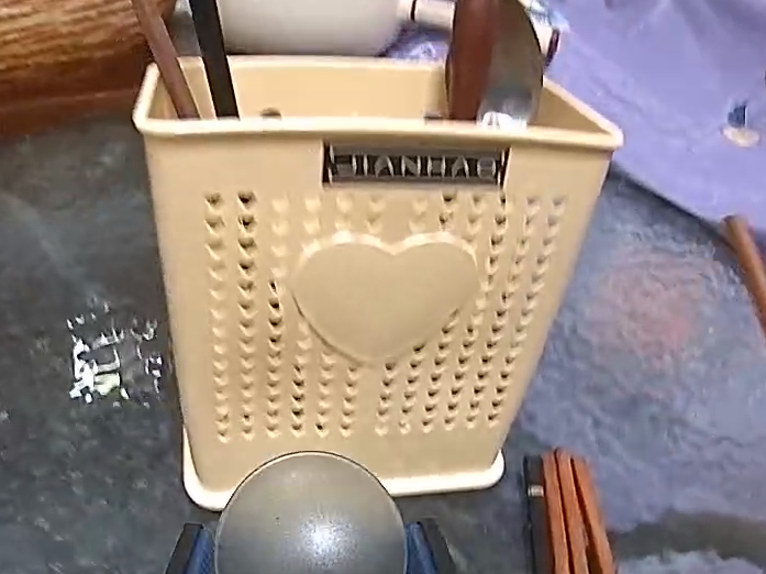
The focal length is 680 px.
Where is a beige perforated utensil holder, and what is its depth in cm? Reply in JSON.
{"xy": [369, 274], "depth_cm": 19.8}
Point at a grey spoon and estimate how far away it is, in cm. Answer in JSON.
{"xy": [312, 571], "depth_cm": 11.6}
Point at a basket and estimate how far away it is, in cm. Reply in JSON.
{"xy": [30, 9], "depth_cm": 61.0}
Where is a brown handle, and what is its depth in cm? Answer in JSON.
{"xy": [476, 37], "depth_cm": 20.4}
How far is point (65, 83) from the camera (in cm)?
69.6
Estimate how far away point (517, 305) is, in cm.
21.6
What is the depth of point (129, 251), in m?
0.416
